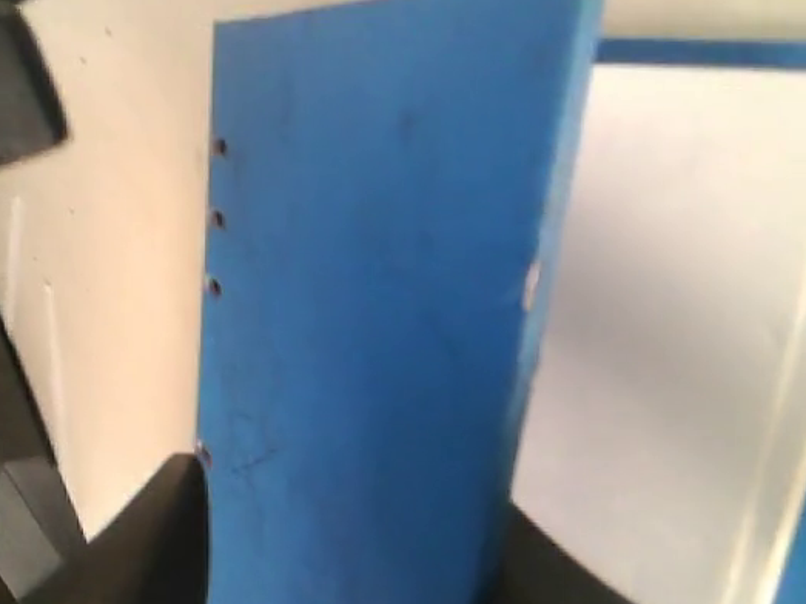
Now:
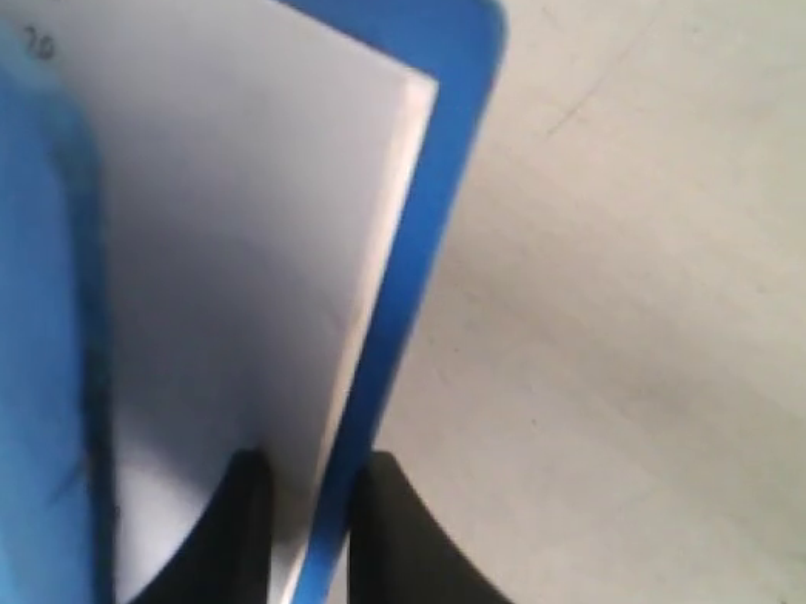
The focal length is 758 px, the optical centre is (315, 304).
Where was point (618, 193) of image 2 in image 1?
out of view
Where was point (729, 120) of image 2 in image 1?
out of view
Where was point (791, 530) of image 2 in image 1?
out of view
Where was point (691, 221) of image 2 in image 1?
out of view
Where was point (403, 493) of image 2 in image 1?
on the gripper
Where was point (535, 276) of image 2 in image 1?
out of view
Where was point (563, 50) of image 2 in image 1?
out of view
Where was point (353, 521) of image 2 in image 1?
on the gripper
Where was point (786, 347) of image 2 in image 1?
out of view
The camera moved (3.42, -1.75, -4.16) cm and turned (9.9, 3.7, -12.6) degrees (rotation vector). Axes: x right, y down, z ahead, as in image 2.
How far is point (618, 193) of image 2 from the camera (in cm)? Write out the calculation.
Match in image 1: out of view, so can't triangulate
Estimated depth ≈ 14.0 cm
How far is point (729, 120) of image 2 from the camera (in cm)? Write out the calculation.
Match in image 1: out of view, so can't triangulate
Estimated depth ≈ 12.7 cm
